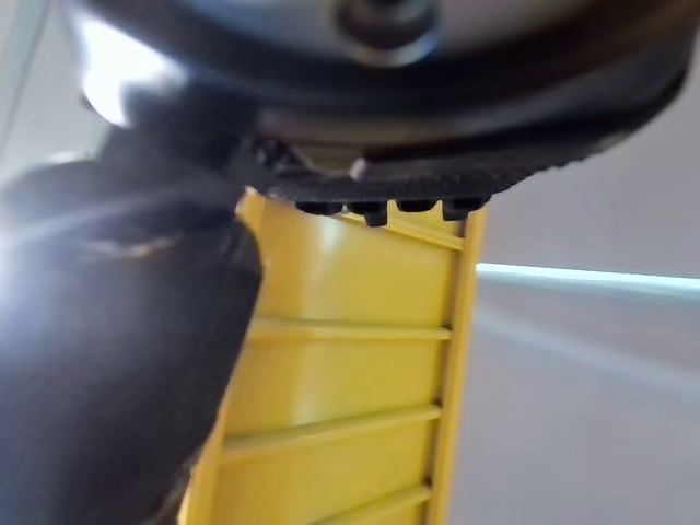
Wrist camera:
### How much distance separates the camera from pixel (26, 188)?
1.4 inches

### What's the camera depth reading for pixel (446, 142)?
2.2 inches

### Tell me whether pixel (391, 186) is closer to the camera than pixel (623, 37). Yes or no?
no

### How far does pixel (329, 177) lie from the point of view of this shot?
2.5 inches

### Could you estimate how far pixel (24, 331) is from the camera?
1.6 inches

